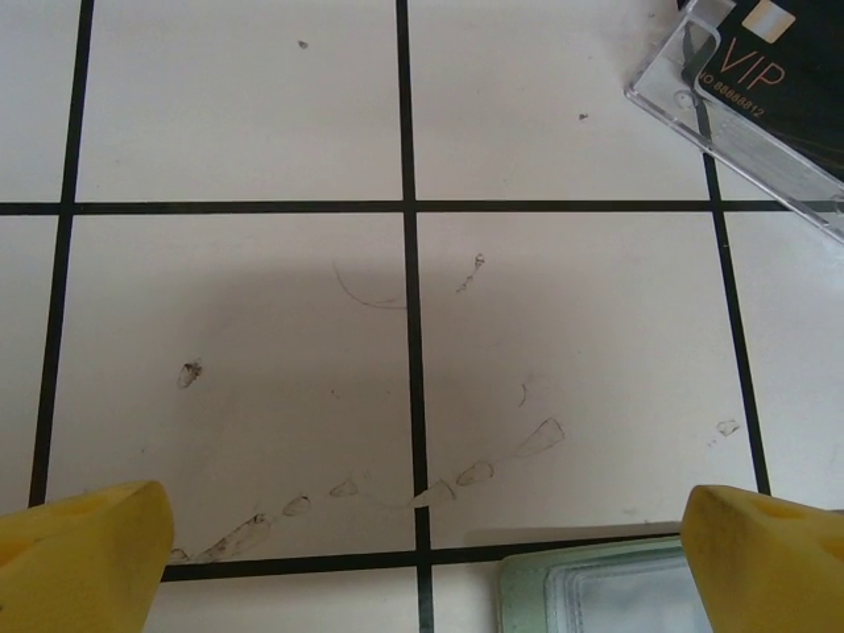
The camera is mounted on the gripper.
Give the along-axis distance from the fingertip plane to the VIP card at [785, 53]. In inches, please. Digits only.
4.1
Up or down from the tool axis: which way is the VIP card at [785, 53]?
up
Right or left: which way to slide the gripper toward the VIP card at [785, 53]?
right
